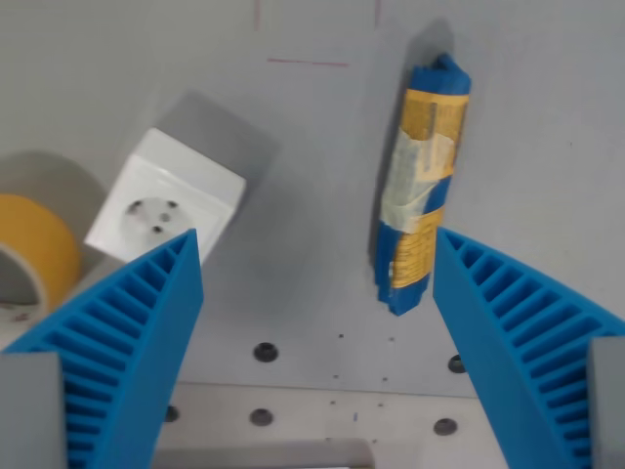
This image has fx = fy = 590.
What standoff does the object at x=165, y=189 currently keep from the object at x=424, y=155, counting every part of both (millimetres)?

81

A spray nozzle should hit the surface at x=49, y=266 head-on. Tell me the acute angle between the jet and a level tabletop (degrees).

1

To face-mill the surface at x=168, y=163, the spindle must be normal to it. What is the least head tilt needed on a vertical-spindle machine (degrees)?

87

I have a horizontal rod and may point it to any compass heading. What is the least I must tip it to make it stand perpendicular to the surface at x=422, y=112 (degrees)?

40

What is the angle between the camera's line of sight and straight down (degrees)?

26

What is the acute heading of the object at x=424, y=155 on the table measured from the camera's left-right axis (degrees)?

86

